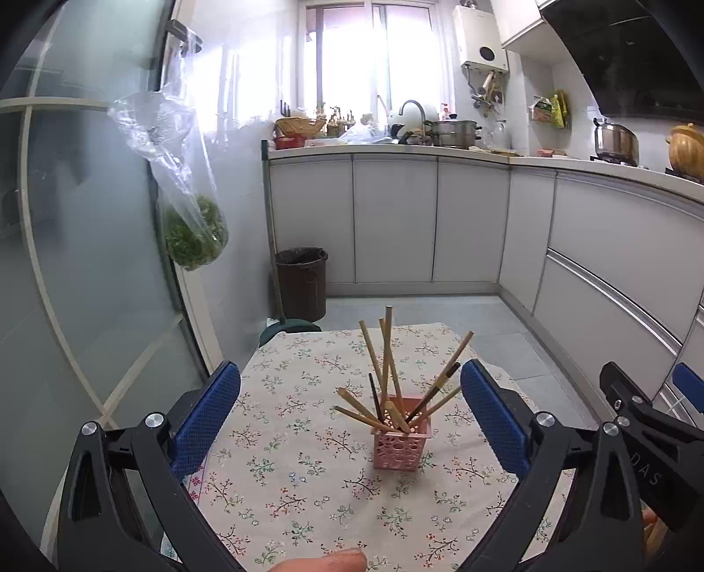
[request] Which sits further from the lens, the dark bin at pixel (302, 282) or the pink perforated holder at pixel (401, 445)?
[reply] the dark bin
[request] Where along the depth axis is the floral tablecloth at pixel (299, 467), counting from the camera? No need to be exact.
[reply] 352 millimeters
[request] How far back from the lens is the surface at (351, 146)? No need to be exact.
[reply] 1132 millimeters
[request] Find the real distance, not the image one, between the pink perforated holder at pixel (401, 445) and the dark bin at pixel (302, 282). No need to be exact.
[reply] 908 millimeters
